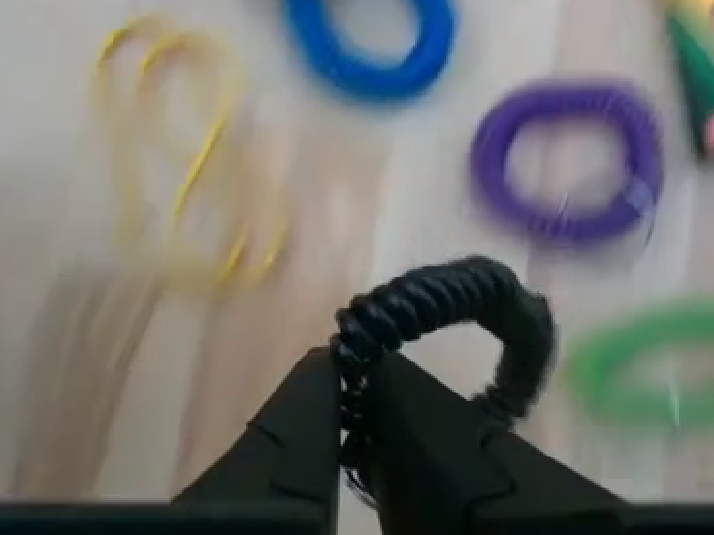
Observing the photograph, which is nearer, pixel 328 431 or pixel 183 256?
pixel 328 431

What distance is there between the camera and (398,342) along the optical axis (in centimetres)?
11.4

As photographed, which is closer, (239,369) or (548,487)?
(548,487)

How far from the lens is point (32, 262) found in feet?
0.529

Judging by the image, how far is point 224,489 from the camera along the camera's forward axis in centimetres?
5.9

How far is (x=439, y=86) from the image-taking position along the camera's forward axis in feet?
0.594

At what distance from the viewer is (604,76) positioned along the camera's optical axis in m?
0.189

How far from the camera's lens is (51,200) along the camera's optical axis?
6.43 inches

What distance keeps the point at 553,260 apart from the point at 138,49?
131 millimetres

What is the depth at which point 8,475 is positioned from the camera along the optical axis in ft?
0.515

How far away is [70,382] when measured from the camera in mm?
161

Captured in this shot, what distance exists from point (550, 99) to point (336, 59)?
62 mm

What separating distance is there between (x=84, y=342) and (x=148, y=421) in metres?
0.027

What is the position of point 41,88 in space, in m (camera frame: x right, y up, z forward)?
(-0.087, 0.050, 0.165)

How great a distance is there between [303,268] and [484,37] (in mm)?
85

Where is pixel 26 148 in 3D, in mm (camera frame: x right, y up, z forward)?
(-91, 33, 163)

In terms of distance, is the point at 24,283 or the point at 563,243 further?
the point at 563,243

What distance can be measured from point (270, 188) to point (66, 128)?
5.8 cm

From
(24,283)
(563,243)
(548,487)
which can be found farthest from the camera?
(563,243)

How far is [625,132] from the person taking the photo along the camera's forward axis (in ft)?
0.612

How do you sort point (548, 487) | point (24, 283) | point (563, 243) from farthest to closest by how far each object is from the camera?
point (563, 243)
point (24, 283)
point (548, 487)

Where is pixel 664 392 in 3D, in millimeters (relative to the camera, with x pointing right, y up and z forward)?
(85, -35, 183)

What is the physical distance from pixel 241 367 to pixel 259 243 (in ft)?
0.112
